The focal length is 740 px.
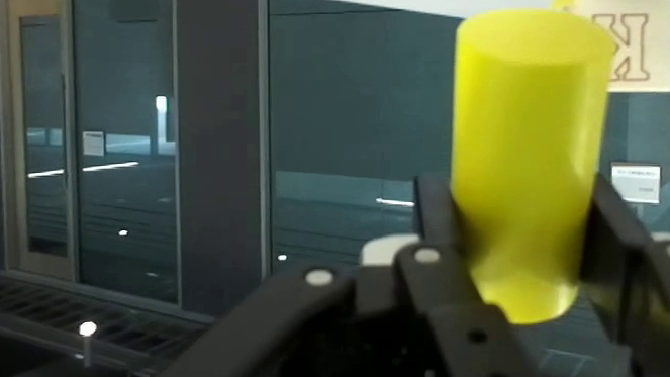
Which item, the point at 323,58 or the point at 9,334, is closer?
the point at 323,58

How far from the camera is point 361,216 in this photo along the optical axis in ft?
13.239

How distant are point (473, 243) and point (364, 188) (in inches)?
150.94

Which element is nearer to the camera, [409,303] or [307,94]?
[409,303]

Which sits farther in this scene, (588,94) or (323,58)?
(323,58)

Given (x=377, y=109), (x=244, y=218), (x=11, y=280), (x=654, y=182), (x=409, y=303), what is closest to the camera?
(x=409, y=303)

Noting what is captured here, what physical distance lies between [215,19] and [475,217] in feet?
13.193

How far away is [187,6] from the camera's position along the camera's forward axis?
4.047m

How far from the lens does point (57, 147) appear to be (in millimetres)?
4672

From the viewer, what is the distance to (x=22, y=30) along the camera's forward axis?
4514 millimetres

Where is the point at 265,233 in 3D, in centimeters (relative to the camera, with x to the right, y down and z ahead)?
(-39.0, 25.3, 428.4)

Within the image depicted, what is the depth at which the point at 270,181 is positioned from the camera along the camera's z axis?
418.4 cm

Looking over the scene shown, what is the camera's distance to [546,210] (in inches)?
5.48

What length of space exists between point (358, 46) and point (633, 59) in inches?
142.05

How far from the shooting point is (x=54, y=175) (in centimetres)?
473.2

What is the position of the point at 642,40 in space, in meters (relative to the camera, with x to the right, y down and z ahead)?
(0.090, -0.043, 0.208)

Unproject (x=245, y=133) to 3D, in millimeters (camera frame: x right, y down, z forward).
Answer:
(-494, -307, 4140)

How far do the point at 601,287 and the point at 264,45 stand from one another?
390.4 cm

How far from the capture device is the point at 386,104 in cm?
378.6

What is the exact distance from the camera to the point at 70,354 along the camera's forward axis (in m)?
4.503

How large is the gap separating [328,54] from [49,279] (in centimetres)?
248.0

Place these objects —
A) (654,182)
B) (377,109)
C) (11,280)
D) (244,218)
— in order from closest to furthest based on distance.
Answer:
(654,182), (377,109), (244,218), (11,280)

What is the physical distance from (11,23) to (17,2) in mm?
135
